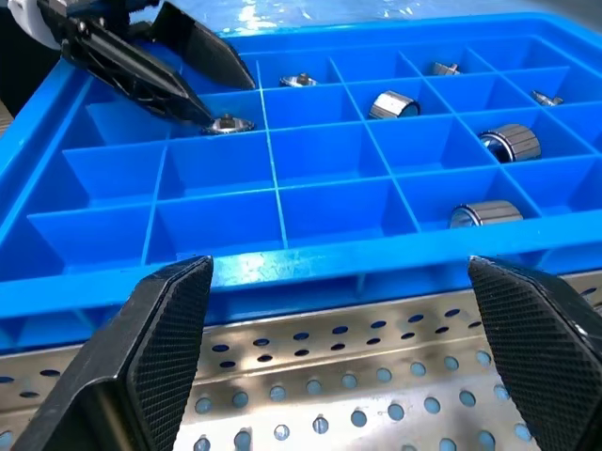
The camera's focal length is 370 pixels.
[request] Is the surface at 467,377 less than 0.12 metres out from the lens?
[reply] No.
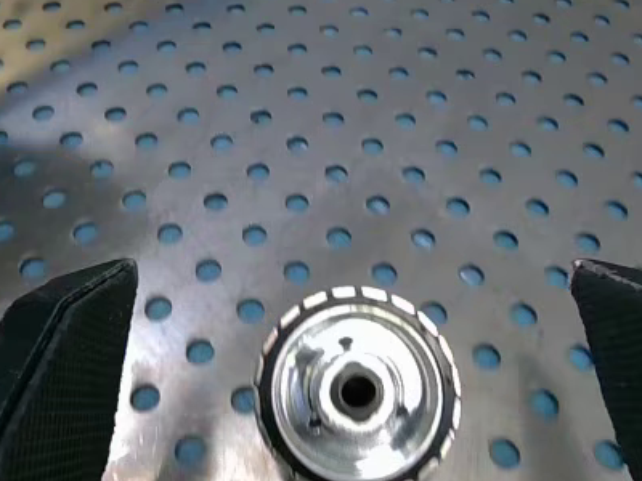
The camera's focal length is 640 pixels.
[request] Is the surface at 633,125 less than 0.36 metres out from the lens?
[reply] Yes.
